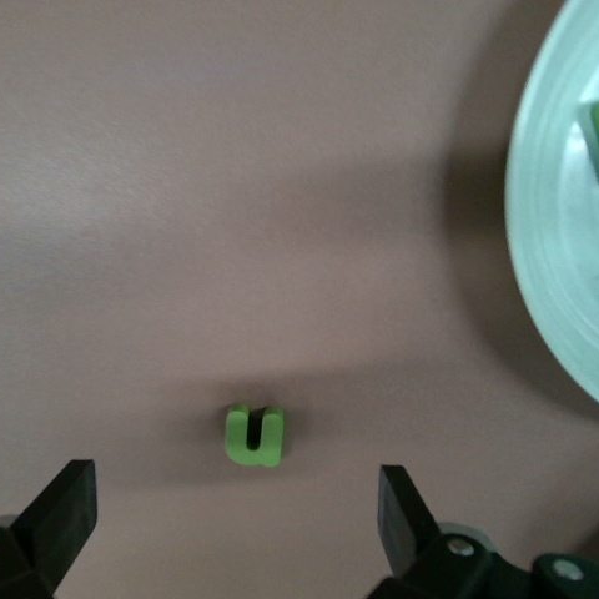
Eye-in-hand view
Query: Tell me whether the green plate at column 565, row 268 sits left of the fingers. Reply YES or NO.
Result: NO
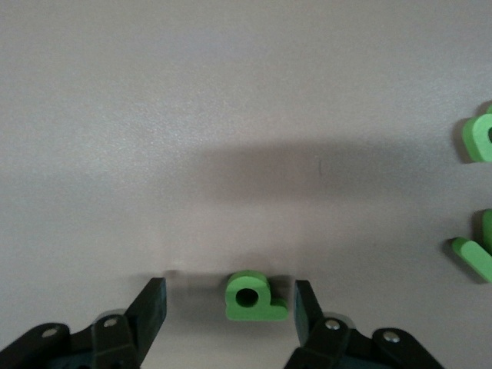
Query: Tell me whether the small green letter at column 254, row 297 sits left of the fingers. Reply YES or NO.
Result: NO
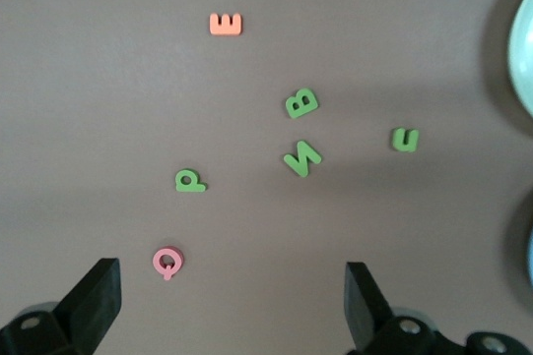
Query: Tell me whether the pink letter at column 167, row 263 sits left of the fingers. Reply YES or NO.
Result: YES
